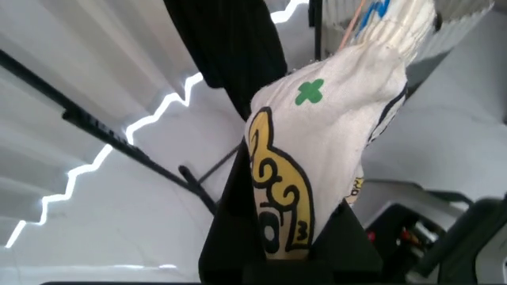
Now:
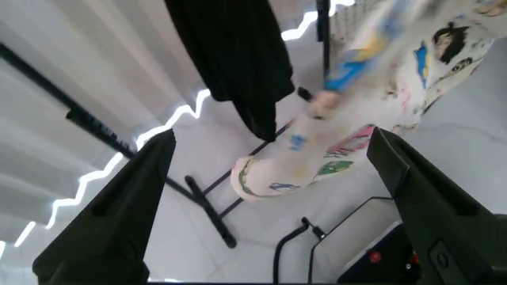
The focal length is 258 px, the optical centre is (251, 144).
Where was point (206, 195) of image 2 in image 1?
[201, 184]
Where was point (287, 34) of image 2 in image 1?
[275, 16]
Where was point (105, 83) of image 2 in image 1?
[90, 74]
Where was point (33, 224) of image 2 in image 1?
[24, 223]
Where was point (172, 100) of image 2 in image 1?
[160, 89]
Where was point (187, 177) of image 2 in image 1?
[181, 167]
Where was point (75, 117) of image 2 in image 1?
[73, 118]
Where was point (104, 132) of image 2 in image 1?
[102, 130]
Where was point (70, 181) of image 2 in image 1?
[59, 176]
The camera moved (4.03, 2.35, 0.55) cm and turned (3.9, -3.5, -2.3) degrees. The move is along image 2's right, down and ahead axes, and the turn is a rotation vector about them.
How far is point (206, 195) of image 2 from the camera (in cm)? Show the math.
In image 1: (201, 184)
Lens distortion: small
With the camera's turn undone = (201, 184) rotated by (-3.9, 3.5, 2.3) degrees = (215, 200)
Parallax in x = 215 − 206 = 9 px, too small to triangulate
Depth ≈ 119.4 cm
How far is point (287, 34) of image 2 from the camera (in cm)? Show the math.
In image 1: (275, 16)
Lens distortion: small
With the camera's turn undone = (275, 16) rotated by (-3.9, 3.5, 2.3) degrees = (295, 38)
Parallax in x = 295 − 287 = 8 px, too small to triangulate
Depth ≈ 155.6 cm
